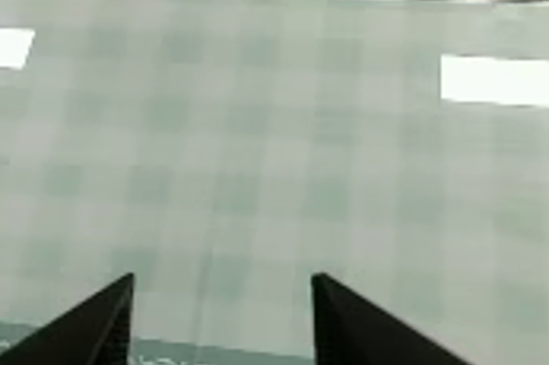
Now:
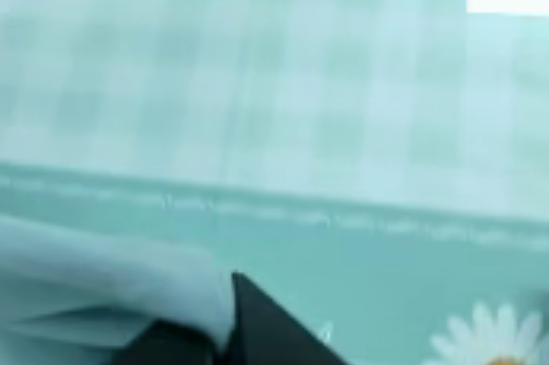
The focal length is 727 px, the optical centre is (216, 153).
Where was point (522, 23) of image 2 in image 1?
[521, 172]
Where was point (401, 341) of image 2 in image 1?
out of view
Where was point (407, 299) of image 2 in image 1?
out of view
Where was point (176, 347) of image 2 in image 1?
on the gripper
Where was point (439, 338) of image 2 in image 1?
out of view
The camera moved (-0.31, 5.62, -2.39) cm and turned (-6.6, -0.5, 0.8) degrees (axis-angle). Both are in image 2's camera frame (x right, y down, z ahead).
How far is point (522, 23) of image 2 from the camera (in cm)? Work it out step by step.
In image 1: (521, 172)
Lens distortion: small
Corrected for the turn = (521, 172) rotated by (6.6, 0.5, -0.8) degrees = (529, 84)
Shift in y = 84 - 23 = 61 px
Pixels from centre = 84 - 153 = -69 px
Depth = (focal length * move down - pixels from centre * move ahead) / shift = (727 * 5.62 - (-69) * (-2.39)) / 61 = (4085.74 - 164.91) / 61 = 3920.83 / 61 = 64.3 cm
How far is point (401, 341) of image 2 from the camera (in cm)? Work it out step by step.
In image 1: out of view, so can't triangulate
Estimated depth ≈ 55.3 cm
